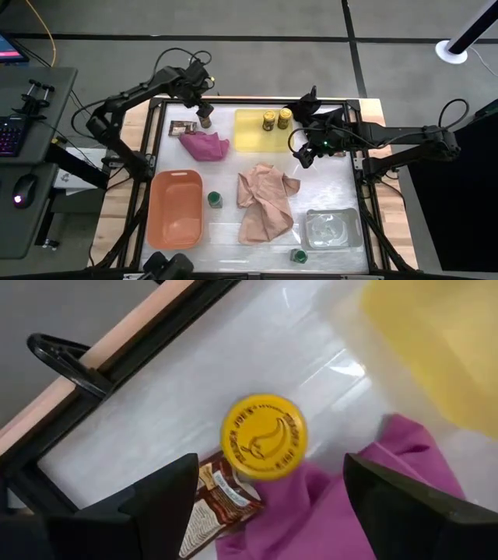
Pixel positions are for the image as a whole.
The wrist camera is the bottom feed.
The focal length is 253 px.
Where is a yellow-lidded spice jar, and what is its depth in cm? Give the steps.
Location: (265, 435)
Endpoints: (264, 394), (264, 480)
Size in pixels = 480 − 394 = 86 px
Actual size ≈ 7.9 cm
Distance from the camera = focal length × actual size ÷ size in pixels = 253 × 7.9 ÷ 86 = 23.2 cm
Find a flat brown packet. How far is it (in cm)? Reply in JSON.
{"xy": [222, 506], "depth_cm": 23.7}
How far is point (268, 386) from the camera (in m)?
0.25
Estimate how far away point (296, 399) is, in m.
0.25
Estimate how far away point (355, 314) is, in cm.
23.8
